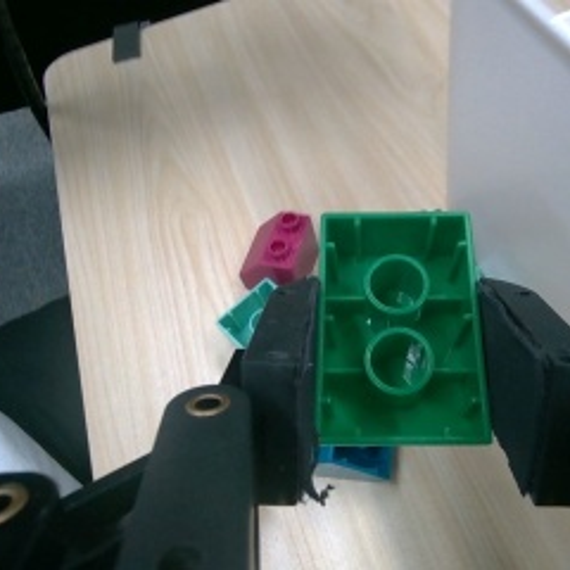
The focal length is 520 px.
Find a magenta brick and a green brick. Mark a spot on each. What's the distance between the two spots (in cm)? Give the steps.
Magenta brick: pixel (281, 255), depth ≈ 23.6 cm
Green brick: pixel (400, 397), depth ≈ 9.5 cm
Offset in the image plane ≈ 5.4 cm
Depth offset = 23.6 - 9.5 = 14.1 cm
Total distance = √(offset in the image plane² + depth offset²) = √(5.4² + 14.1²) = 15.1 cm
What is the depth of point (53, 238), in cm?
112.5
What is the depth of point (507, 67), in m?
0.142
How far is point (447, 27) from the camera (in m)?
0.362
